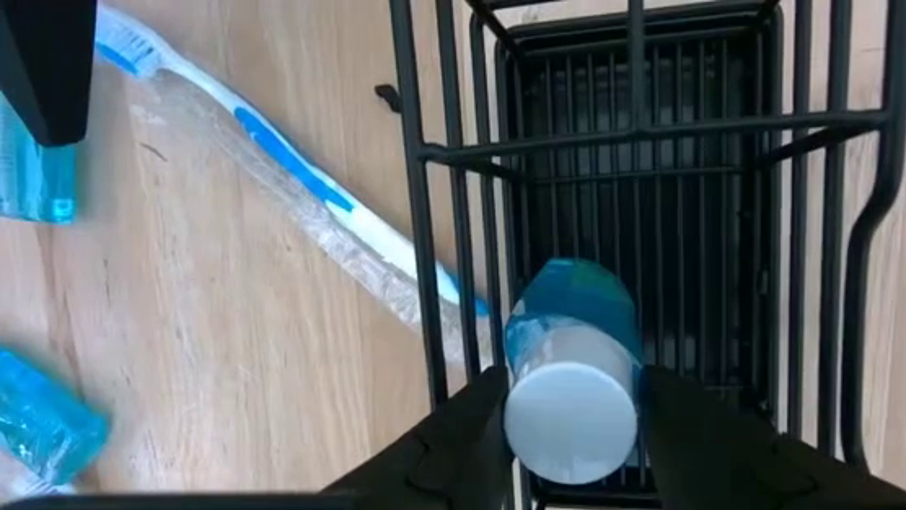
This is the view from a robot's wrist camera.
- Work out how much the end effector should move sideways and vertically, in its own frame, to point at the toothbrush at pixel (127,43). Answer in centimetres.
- You'd move 15 cm to the left and 7 cm up.
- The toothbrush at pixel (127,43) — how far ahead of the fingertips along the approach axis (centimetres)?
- 11 cm along the approach axis.
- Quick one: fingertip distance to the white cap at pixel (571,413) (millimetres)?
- It measures 19 mm.
